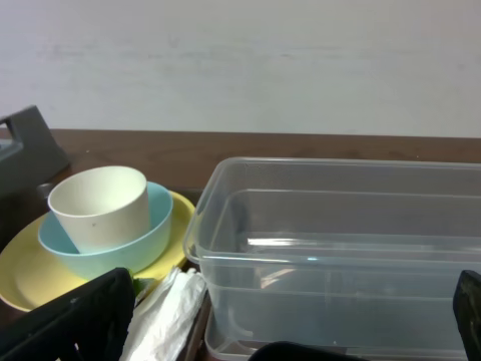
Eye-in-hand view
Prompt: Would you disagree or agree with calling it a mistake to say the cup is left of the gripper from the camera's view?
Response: disagree

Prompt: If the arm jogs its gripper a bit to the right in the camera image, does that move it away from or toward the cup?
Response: away from

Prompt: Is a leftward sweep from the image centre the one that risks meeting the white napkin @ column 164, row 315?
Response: yes

